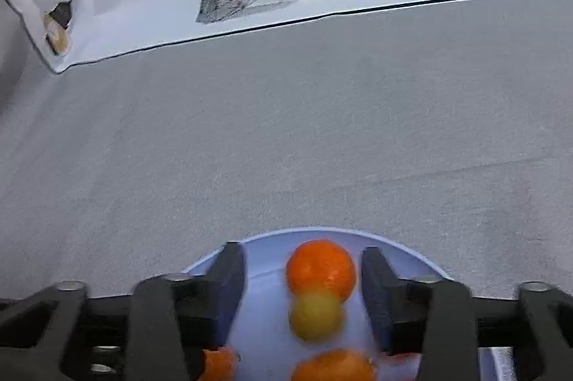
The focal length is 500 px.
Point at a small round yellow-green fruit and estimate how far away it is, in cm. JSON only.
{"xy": [317, 313], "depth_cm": 24.2}
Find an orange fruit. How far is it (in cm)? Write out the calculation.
Position in the image: (317, 265)
Edge pixels: (319, 289), (325, 240)
Size in the image = sqrt((325 - 319)^2 + (289 - 240)^2) = 49 px
Actual size: about 2.7 cm
Depth = focal length * actual size / size in the image = 500 * 2.7 / 49 = 27.6 cm
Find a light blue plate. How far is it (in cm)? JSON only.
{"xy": [262, 339], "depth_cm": 25.8}
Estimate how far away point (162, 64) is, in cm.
48.6
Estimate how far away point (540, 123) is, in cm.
31.9
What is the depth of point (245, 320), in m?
0.268
